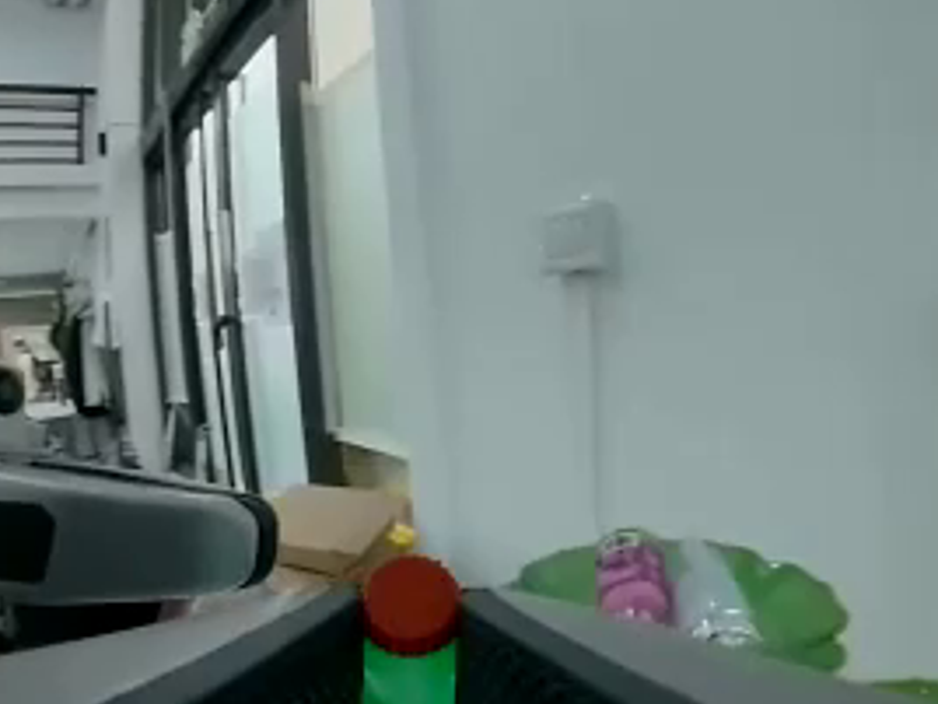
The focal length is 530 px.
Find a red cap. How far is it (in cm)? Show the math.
Location: (407, 597)
Edges: (365, 605), (460, 605)
Size in pixels = 460 - 365 = 95 px
True size ≈ 1.9 cm
Depth = focal length * true size / size in pixels = 530 * 1.9 / 95 = 10.6 cm
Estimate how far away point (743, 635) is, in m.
0.189
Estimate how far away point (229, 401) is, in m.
2.522
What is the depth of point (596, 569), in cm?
26.9
